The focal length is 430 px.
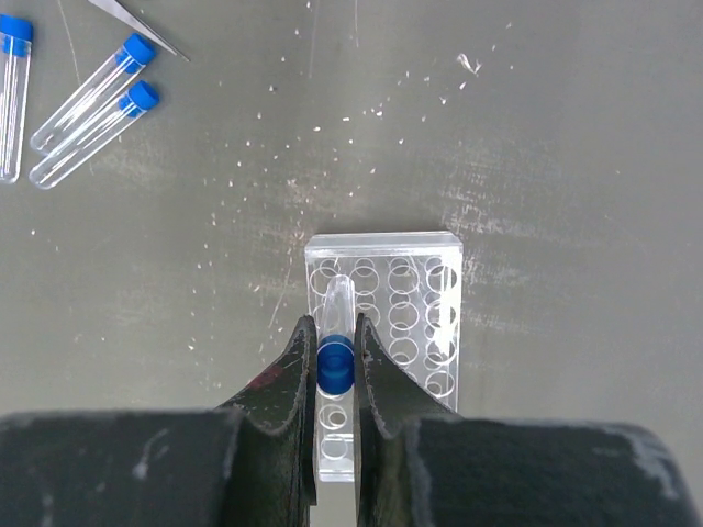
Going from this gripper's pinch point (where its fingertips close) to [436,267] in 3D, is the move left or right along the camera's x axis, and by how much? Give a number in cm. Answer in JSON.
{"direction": "right", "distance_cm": 5.0}

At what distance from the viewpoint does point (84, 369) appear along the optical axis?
0.269 meters

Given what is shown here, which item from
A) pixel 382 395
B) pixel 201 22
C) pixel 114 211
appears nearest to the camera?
pixel 382 395

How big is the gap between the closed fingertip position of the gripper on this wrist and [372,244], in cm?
9.0

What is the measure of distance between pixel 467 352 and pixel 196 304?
0.534 feet

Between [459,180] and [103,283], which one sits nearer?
[459,180]

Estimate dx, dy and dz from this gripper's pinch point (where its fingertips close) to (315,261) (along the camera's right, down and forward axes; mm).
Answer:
(-16, -23, 88)

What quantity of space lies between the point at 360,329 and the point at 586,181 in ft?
0.555

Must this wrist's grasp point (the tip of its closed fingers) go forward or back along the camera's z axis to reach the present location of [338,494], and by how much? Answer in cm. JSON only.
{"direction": "back", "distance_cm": 5.3}

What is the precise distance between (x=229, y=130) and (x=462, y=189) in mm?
128

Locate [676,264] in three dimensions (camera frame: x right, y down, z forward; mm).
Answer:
(180, -2, 235)

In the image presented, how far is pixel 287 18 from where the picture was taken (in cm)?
21.2

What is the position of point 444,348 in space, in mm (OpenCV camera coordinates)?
(55, 48, 253)

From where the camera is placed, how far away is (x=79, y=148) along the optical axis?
23.3 cm

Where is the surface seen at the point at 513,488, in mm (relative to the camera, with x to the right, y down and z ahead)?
(12, 16, 31)

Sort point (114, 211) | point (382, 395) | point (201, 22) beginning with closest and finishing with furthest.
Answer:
point (382, 395)
point (201, 22)
point (114, 211)

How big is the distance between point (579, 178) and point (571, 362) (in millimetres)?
107

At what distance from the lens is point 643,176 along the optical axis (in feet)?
0.736

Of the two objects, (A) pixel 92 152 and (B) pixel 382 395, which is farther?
(A) pixel 92 152

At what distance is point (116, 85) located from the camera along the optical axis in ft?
0.732

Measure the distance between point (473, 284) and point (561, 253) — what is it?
0.051 metres

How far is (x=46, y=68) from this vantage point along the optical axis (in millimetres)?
224

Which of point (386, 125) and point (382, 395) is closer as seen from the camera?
point (382, 395)

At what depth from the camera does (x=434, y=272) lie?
0.237m

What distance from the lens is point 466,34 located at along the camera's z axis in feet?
0.692

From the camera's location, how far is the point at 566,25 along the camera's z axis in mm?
208

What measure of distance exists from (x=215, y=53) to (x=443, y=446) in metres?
0.235
